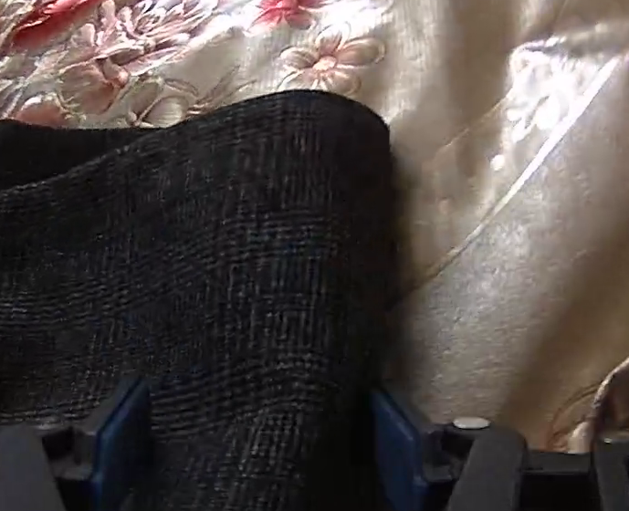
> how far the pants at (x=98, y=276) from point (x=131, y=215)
About 0.8 inches.
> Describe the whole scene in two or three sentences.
A dark cloth with a faint checked weave lies folded over on a shiny cream-coloured cover. The cover has pink and red flowers on it, most of them near the top left, and light glints off it on the right. Two dark gripper jaws with blue inner pads reach in from the bottom edge.
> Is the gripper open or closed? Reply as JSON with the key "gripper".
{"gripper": "open"}
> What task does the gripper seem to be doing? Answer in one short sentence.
It seems to be handling or folding a piece of dark fabric on a bed-like surface.
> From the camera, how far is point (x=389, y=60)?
About 9.2 inches.
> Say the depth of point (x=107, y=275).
About 7.2 inches.
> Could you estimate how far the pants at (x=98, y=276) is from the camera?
About 7.2 inches.
